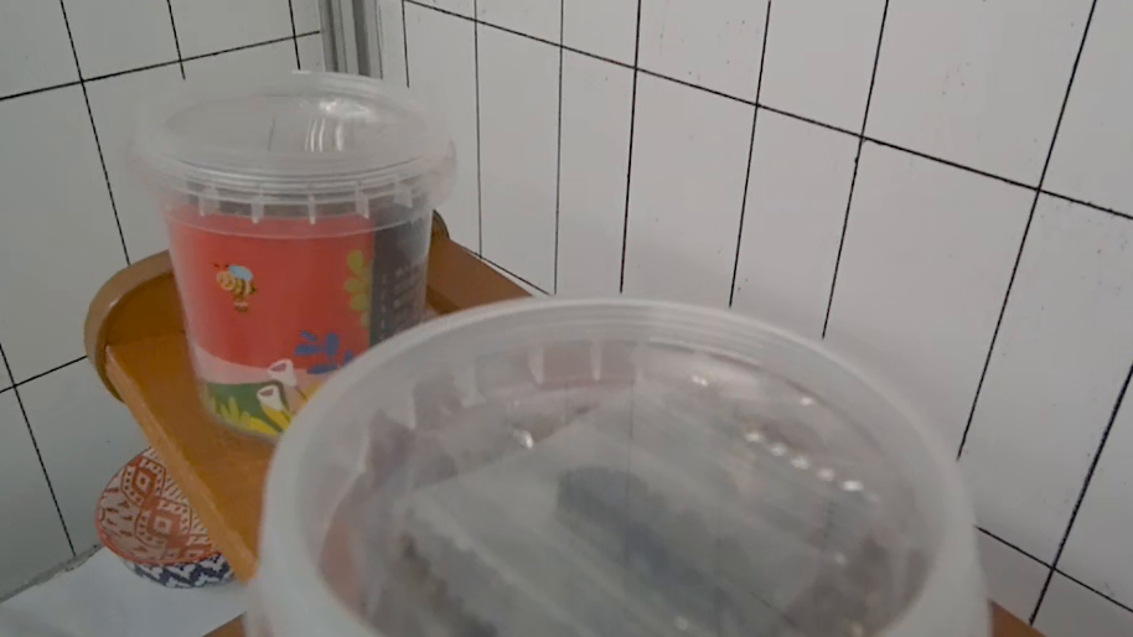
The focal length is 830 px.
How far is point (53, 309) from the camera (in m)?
0.54
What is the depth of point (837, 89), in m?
0.38
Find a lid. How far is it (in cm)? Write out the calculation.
Pixel: (335, 143)
Edges: (134, 142), (450, 142)
Apparent size = 450 - 134 = 316 px
True size: about 6.8 cm
Distance from the camera = focal length * true size / apparent size = 830 * 6.8 / 316 = 17.9 cm
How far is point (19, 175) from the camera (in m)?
0.50
